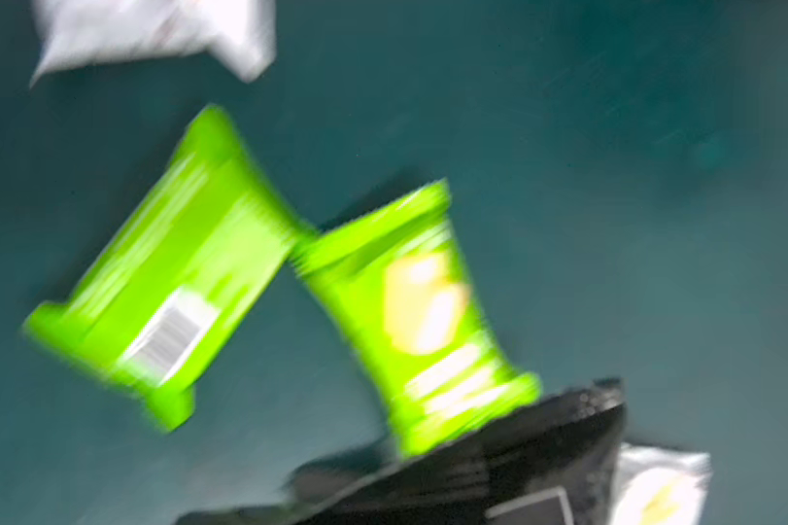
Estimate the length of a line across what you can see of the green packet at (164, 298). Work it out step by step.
Actual size ≈ 7.5 cm
Edges: (99, 377), (265, 179)
Apparent size = √((265 - 99)² + (377 - 179)²) = 258 px
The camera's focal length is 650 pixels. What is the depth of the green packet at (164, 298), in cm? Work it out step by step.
Depth = focal length · actual size / apparent size = 650 · 7.5 / 258 = 18.9 cm
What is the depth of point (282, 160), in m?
0.224
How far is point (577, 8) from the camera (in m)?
0.269
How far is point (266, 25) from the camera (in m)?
0.221
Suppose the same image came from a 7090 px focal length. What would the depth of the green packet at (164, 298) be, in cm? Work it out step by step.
Depth = focal length · actual size / apparent size = 7090 · 7.5 / 258 = 206.1 cm
